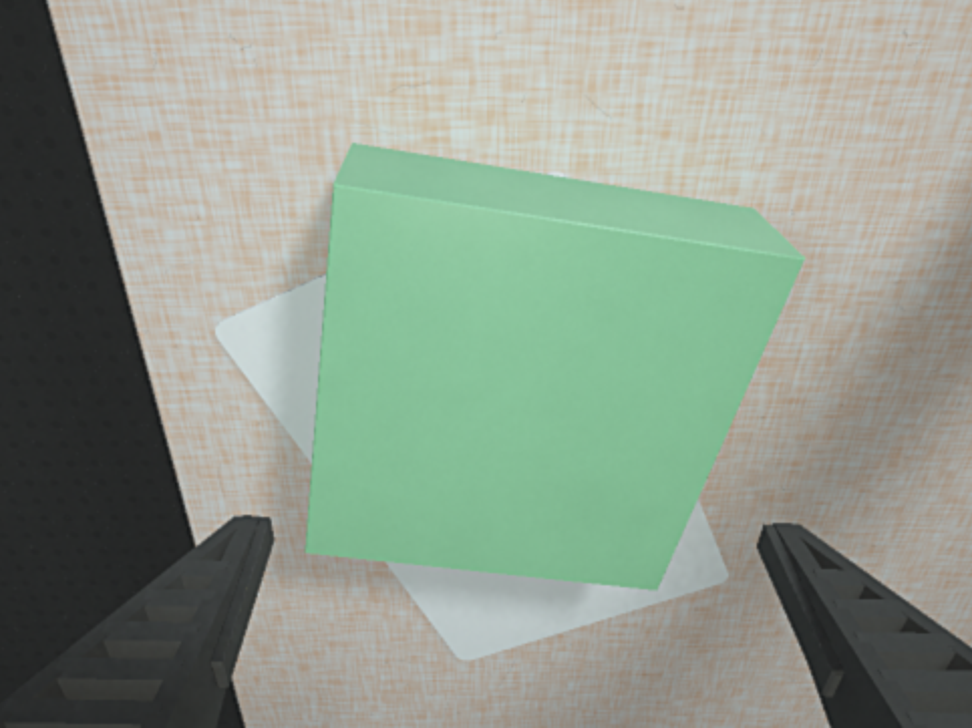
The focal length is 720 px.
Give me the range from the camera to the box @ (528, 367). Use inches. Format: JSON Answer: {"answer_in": 13.1}
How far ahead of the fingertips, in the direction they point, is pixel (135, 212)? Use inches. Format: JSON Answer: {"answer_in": 9.4}
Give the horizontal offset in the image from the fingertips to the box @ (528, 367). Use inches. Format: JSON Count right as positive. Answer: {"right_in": 0.7}
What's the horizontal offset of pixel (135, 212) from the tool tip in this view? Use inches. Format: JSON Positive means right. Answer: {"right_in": -7.0}
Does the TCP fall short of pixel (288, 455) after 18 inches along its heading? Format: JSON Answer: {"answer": false}
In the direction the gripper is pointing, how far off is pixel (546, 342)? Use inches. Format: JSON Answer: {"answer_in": 7.0}
